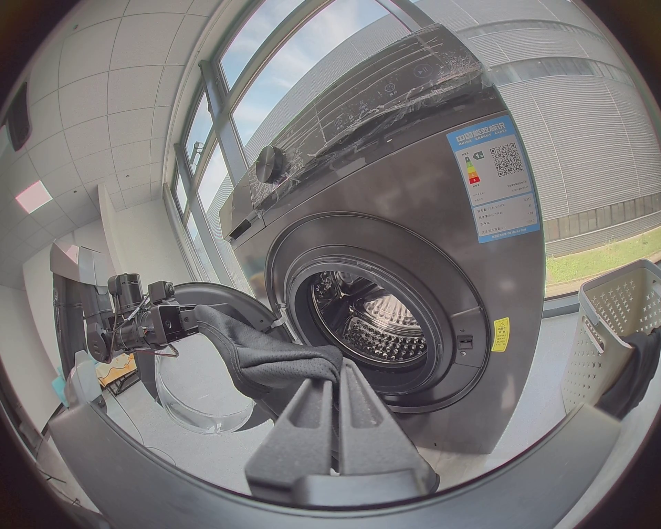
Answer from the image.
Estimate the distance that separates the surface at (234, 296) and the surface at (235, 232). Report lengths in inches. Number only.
6.2
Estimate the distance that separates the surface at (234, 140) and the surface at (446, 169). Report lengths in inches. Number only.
70.2
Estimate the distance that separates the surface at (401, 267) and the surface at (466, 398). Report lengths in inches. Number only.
10.6
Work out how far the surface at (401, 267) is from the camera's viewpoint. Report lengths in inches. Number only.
8.8
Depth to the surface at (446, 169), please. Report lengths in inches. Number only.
5.6
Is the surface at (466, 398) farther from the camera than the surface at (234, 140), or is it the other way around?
surface at (234, 140)
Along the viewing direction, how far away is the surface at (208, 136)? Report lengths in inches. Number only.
57.7
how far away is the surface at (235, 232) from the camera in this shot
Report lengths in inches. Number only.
16.2
